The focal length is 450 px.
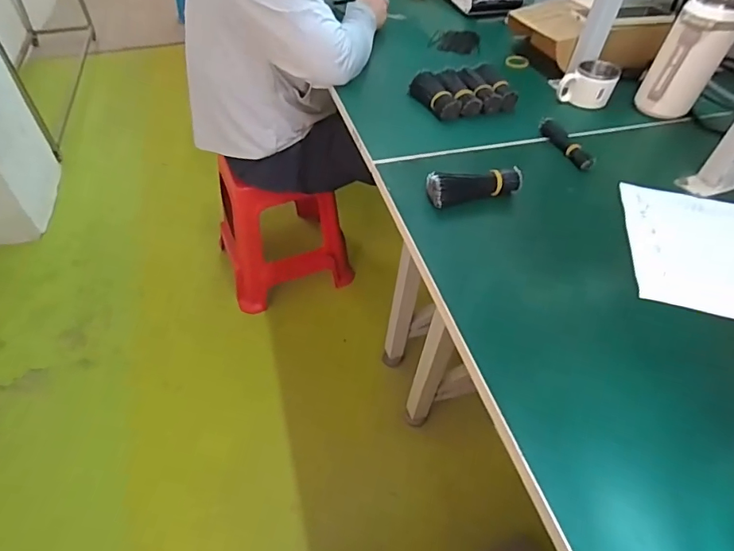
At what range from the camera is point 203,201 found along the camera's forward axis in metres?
1.715

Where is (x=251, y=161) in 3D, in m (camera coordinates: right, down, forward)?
(-0.277, -0.271, 1.027)

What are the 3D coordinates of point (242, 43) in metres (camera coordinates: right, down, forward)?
(-0.252, -0.463, 0.853)

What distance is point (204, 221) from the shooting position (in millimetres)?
1643

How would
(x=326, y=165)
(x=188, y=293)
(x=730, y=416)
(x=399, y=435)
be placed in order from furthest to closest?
(x=188, y=293), (x=399, y=435), (x=326, y=165), (x=730, y=416)

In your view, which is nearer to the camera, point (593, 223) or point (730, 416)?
point (730, 416)

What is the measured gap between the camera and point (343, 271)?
1.454m

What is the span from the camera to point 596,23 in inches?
31.46

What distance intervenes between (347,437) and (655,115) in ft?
3.248

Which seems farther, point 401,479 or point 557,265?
point 401,479

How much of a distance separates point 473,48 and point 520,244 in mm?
516

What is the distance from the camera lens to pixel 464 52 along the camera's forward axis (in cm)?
97.2

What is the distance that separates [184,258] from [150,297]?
0.209 meters

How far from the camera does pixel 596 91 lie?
80.4cm

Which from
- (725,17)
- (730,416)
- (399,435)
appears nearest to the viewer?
(730,416)

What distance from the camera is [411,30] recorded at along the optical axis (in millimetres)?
1026

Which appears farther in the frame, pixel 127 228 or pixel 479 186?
pixel 127 228

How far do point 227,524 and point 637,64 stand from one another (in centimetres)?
120.7

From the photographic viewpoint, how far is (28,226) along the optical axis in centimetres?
144.3

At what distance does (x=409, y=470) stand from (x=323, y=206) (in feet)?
2.400

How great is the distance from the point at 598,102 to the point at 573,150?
183 millimetres

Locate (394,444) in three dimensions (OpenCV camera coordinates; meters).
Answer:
(0.061, 0.436, 1.208)

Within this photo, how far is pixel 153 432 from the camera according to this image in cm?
97.8
